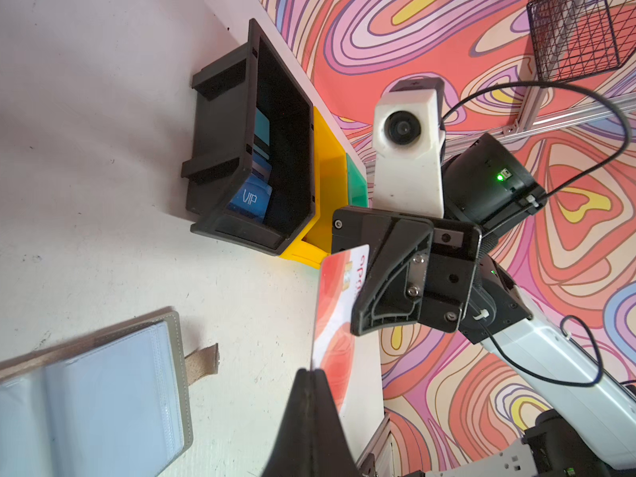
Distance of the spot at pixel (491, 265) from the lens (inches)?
That's 11in.
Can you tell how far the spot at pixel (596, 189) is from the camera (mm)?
Close to 694mm.
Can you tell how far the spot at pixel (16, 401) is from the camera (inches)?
Approximately 5in.
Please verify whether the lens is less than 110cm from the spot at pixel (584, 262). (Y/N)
Y.
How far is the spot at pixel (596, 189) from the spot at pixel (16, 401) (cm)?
About 104cm, straight-line.
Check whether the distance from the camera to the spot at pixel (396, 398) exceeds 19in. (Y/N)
Y.
